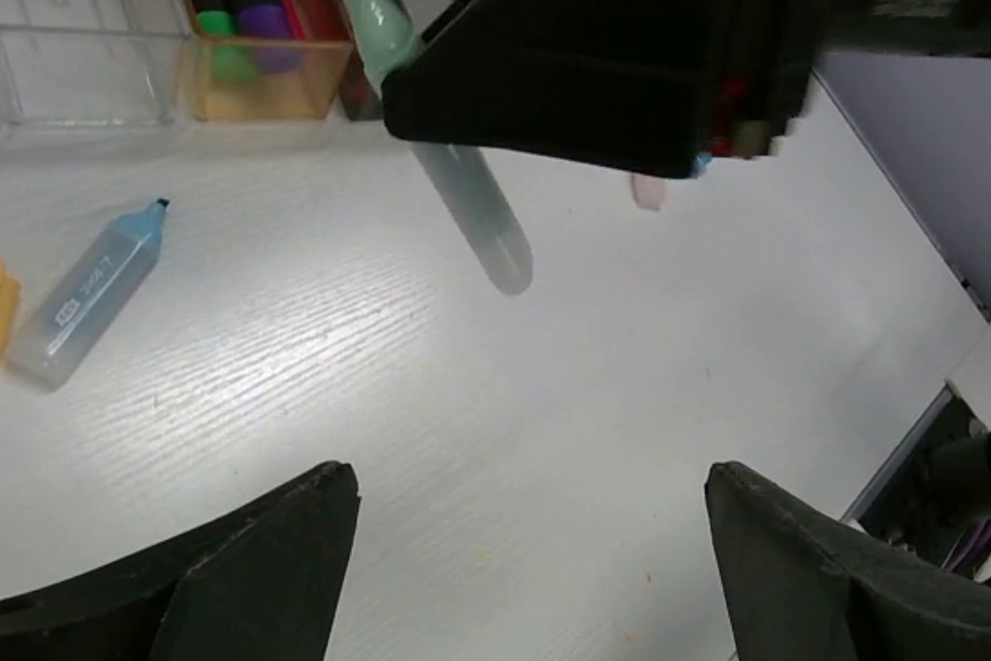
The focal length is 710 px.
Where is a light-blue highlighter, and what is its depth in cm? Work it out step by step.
Location: (91, 290)
Edges: (26, 376), (160, 200)
Apparent size = sqrt((160 - 26)^2 + (376 - 200)^2) = 221 px
Physical size ≈ 10.0 cm
Depth = focal length * physical size / apparent size = 710 * 10.0 / 221 = 32.1 cm
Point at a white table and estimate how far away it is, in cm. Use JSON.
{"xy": [515, 460], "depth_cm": 39.6}
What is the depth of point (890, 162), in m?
0.748
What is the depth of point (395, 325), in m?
0.388
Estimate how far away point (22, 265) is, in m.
0.310
